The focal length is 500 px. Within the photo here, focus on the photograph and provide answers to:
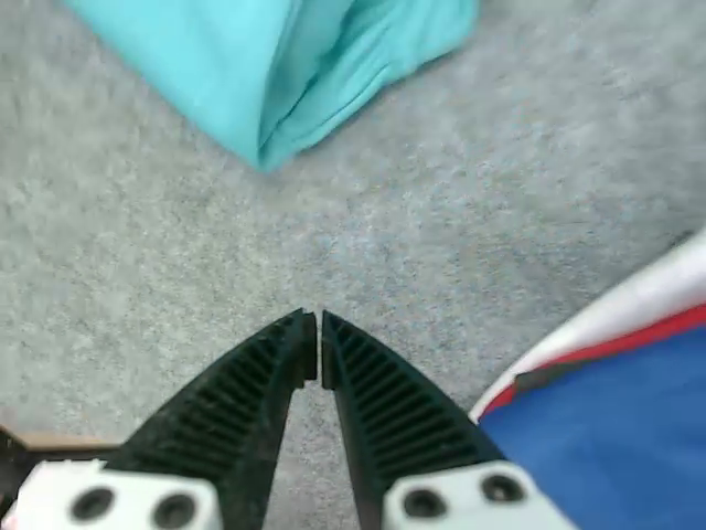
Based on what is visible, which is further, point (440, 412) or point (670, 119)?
point (670, 119)

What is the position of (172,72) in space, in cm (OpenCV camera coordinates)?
(-5.7, -6.2, 16.5)

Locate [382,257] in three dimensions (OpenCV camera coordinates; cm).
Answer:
(1.4, -0.1, 19.9)

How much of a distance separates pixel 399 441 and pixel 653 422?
10.5 cm

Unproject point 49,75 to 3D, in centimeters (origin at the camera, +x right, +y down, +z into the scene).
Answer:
(-10.2, -6.4, 17.3)

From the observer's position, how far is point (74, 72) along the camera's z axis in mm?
172

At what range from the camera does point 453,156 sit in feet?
0.59

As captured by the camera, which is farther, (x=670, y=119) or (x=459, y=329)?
(x=459, y=329)

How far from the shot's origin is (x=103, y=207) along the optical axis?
19.6cm

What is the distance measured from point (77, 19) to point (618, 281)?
8.54 inches

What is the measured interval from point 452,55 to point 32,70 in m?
0.14

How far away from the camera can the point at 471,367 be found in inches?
8.78

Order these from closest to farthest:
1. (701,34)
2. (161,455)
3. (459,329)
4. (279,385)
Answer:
(161,455), (279,385), (701,34), (459,329)

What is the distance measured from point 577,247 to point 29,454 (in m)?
0.29

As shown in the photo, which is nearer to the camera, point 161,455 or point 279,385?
point 161,455

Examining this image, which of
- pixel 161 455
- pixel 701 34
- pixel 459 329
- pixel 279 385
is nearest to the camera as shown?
pixel 161 455

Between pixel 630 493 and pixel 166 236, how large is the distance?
0.19 meters

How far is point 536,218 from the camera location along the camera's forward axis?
0.19 metres

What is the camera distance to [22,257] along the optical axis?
8.20 inches

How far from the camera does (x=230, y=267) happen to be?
205mm

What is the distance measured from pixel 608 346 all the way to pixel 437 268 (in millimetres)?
73

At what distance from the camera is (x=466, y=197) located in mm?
186

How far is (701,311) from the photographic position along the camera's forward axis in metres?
0.19
